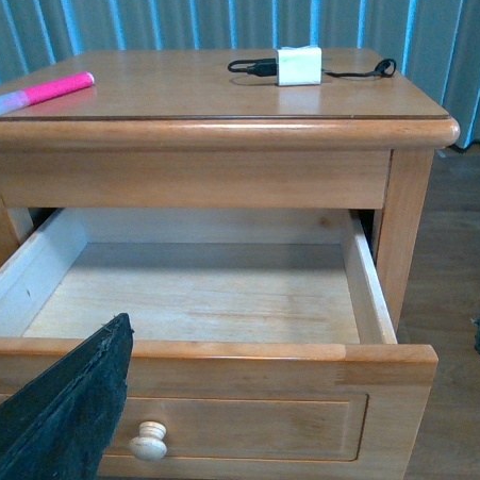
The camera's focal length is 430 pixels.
### Counting objects from the left edge of the photo, would the round pale knob be counted before the white charger block located at (299,64)?
A. yes
B. no
A.

### A mislabeled point sits on the round pale knob although it was supposed to mark the white charger block located at (299,64). Is the mistake an offset to the left or right?
A. left
B. right
A.

